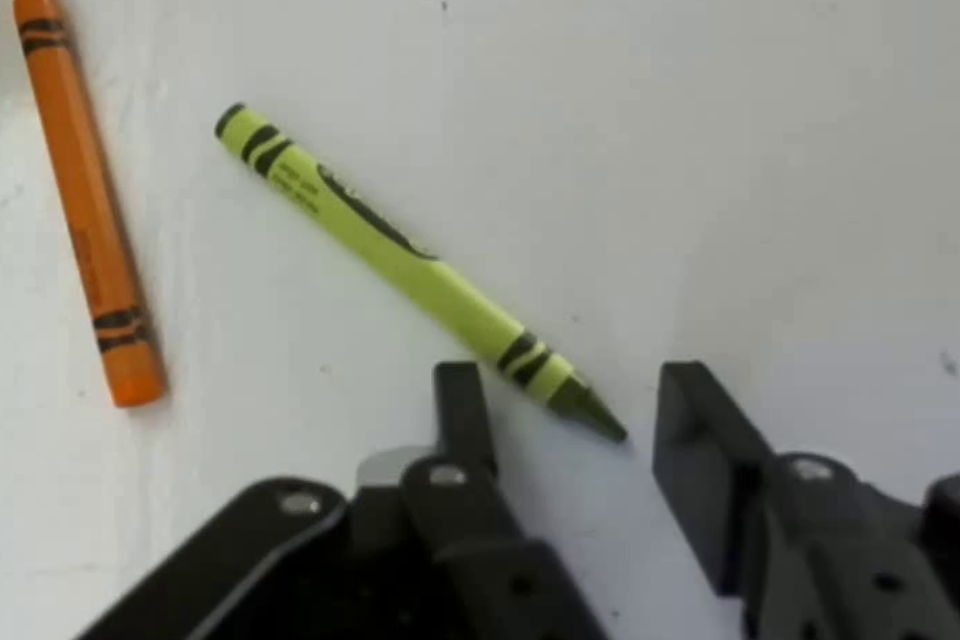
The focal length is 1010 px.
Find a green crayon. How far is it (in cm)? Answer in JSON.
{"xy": [268, 151], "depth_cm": 18.7}
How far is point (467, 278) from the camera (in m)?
0.184
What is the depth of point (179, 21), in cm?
19.9
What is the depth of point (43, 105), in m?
0.187
